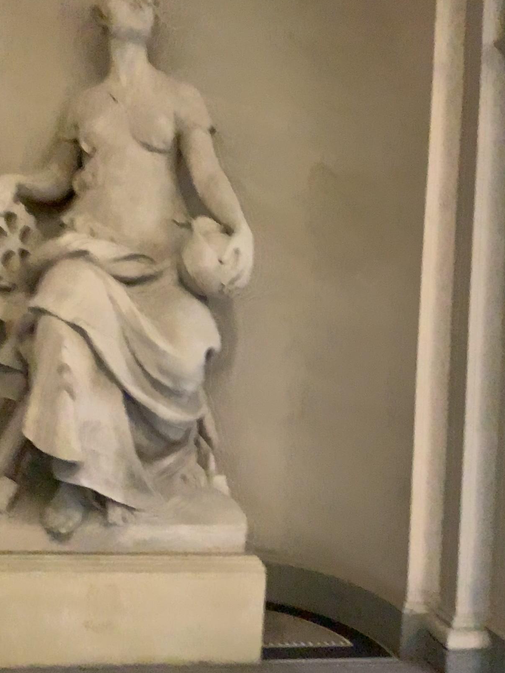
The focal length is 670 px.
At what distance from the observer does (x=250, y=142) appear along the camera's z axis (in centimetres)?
438

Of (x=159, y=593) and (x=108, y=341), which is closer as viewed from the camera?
(x=108, y=341)

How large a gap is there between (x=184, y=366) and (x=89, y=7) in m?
2.62

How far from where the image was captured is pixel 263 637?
3.56m

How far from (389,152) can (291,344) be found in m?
1.30

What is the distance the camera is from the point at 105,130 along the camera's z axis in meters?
3.67

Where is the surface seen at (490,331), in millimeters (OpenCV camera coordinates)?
(1196, -24, 3410)

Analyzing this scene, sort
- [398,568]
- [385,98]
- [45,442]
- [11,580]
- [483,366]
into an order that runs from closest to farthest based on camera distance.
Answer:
[45,442] → [11,580] → [483,366] → [398,568] → [385,98]

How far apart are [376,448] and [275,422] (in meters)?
0.69

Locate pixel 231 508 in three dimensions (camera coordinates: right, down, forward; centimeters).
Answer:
(-11, 91, 356)

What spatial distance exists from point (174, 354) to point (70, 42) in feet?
7.78

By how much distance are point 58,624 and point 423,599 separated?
6.04 feet

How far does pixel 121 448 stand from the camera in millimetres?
3179

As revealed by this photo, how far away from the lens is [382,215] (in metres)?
3.94

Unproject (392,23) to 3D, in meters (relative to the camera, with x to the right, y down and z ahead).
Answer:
(0.83, -1.86, 3.97)

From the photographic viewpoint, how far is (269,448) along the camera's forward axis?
14.0ft

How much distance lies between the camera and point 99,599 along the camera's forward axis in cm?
315

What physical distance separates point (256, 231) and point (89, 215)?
3.80 feet

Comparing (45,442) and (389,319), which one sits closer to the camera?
(45,442)

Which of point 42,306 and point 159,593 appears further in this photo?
point 159,593

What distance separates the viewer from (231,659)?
328 centimetres

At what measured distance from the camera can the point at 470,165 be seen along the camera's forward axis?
349 centimetres

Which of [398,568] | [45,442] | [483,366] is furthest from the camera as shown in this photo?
[398,568]
